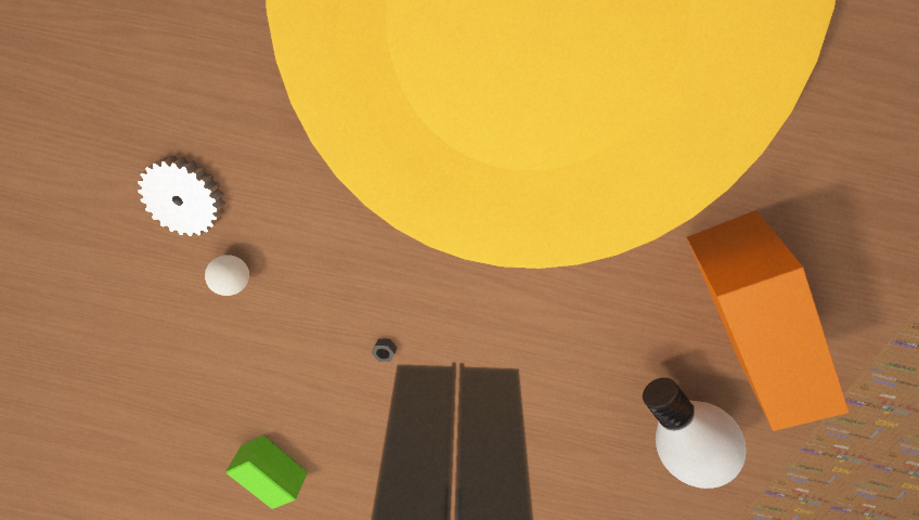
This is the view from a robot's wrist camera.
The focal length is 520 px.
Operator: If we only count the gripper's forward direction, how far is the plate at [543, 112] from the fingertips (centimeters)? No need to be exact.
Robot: 22 centimeters
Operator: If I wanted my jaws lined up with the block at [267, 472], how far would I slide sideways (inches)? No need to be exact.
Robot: Left by 7 inches
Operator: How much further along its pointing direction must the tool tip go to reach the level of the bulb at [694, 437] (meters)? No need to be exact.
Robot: 0.15 meters
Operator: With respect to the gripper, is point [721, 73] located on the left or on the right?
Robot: Right
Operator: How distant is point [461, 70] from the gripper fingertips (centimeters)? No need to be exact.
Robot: 22 centimeters
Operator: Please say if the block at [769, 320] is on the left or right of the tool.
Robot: Right
